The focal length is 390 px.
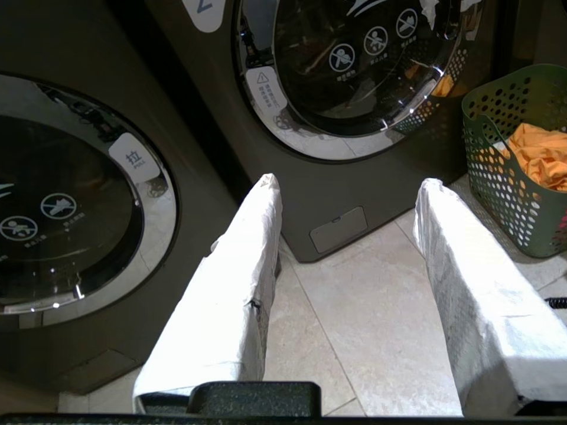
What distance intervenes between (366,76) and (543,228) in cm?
50.4

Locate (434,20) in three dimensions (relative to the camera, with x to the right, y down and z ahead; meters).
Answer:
(0.303, -0.385, 0.748)

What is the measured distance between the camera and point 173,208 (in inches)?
31.43

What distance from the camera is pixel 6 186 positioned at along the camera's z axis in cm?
63.8

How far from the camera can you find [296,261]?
1.153 meters

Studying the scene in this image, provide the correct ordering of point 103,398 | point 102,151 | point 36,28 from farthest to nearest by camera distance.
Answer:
point 103,398 > point 102,151 > point 36,28

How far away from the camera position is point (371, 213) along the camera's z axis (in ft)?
3.467

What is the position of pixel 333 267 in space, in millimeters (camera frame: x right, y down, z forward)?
(146, 158, 1099)

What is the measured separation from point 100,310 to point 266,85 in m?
0.609

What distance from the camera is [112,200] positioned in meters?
0.732

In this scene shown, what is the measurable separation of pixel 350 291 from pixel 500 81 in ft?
2.159

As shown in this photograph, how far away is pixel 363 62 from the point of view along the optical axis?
74.7 cm

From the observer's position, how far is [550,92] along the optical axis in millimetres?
916

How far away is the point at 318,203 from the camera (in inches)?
37.60

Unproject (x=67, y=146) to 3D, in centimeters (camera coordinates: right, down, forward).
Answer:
(-34.2, -10.6, 63.8)

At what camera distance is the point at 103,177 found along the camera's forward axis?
696 mm

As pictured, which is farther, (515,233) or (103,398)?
(103,398)

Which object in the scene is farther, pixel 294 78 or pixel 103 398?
pixel 103 398

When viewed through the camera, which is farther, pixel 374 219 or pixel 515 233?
pixel 374 219

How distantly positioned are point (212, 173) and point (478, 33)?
656 mm

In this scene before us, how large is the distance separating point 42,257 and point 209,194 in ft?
1.072

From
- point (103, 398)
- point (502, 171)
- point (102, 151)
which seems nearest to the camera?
point (102, 151)

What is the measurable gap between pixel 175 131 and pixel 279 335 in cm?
59.7
